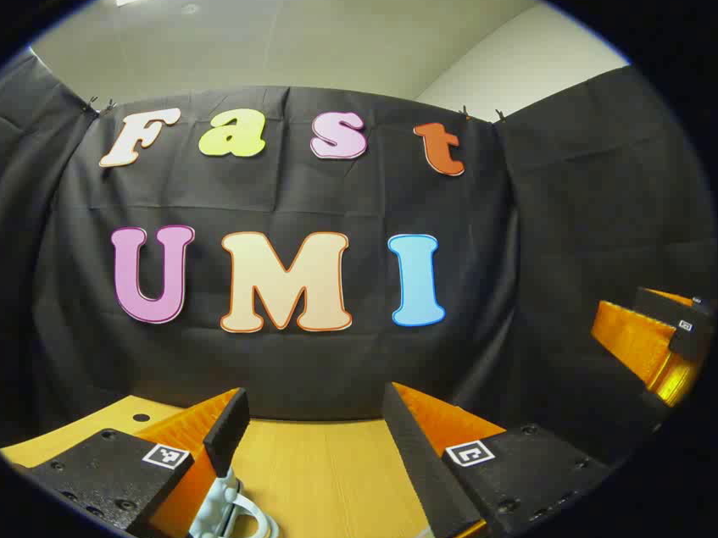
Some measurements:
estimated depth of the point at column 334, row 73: 168.6 centimetres
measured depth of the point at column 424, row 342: 72.3 centimetres
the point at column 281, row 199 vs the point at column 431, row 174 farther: the point at column 431, row 174
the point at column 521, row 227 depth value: 86.1 centimetres
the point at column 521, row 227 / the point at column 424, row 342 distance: 59.6 centimetres
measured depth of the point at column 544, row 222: 84.3 centimetres
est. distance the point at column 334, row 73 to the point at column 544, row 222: 202.4 centimetres
